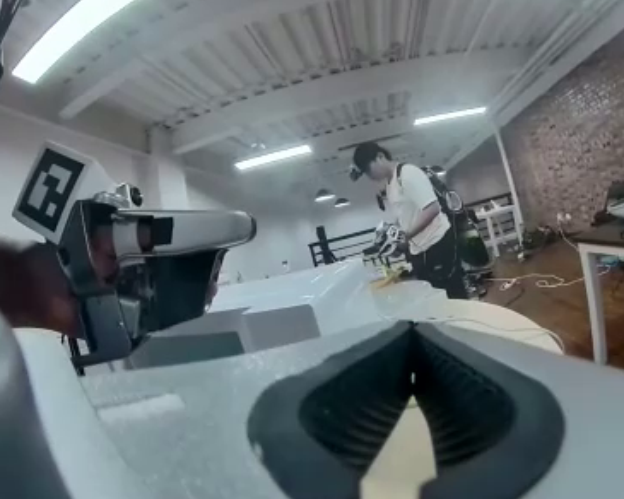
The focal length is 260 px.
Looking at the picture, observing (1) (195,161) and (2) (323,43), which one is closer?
(2) (323,43)

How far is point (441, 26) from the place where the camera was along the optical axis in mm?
1811

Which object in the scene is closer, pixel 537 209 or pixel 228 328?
pixel 228 328

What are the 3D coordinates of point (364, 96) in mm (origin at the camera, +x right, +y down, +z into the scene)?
(526, -1795, 2703)

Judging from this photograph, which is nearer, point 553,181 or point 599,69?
point 599,69

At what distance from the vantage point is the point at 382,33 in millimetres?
1992

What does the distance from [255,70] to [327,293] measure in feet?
9.811

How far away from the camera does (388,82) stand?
2.540 m

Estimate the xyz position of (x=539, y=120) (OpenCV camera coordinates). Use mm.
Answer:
(3245, -1869, 2494)

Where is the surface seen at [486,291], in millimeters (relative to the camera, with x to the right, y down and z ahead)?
(1759, 516, 2314)

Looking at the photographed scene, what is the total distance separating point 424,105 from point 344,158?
6.214 feet

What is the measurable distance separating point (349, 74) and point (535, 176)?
11.174 ft

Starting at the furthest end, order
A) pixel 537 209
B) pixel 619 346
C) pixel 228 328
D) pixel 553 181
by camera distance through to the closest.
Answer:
pixel 537 209
pixel 553 181
pixel 619 346
pixel 228 328

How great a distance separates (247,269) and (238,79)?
3.232 meters

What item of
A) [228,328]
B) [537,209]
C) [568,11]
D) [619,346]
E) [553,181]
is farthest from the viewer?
[537,209]

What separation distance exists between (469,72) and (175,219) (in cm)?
346.9

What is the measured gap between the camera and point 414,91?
3.202 metres

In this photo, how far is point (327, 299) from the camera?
0.334 m

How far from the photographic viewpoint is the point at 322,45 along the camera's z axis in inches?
85.76

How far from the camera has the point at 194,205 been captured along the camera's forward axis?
4.105 metres

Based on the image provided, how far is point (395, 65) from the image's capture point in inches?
97.46

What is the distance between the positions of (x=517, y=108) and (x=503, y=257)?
8.405ft

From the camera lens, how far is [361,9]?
168.0 cm
